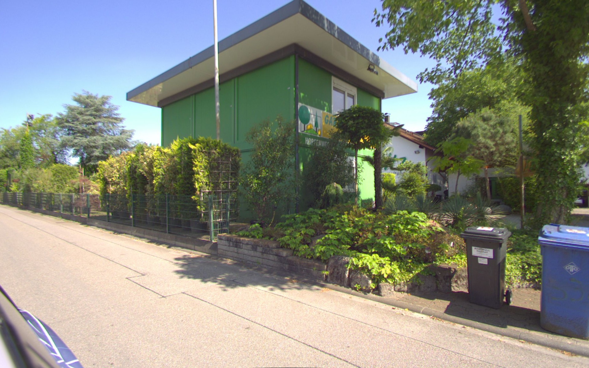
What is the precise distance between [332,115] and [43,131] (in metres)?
60.8

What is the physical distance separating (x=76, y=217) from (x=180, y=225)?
998cm

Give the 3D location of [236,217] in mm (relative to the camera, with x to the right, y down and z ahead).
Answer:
(-1441, 906, 8278)

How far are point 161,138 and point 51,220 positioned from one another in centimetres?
738

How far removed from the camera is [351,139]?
10.0 m

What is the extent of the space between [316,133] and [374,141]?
1.94 m

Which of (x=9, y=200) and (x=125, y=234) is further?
(x=9, y=200)

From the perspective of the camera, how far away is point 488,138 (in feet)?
53.6

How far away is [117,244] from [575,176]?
1084 cm

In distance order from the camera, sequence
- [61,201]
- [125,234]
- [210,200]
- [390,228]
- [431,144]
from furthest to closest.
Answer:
[431,144] → [61,201] → [125,234] → [210,200] → [390,228]

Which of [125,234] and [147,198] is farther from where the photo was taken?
[125,234]

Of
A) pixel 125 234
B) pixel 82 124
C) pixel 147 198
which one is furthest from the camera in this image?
pixel 82 124

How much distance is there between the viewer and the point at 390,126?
11243 millimetres

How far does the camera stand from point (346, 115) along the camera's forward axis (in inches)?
382

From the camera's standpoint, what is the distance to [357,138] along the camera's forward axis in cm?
999

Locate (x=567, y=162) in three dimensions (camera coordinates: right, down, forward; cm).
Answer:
(511, -36, 563)

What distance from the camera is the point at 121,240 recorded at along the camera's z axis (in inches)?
374

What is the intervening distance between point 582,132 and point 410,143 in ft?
77.5

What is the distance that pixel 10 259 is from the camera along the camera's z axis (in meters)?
6.61

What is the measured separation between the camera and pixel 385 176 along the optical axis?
1208cm

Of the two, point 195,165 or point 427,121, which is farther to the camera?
point 427,121

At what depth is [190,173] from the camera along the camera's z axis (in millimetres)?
8307

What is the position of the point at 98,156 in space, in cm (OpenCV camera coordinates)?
(-3032, -407, 4849)
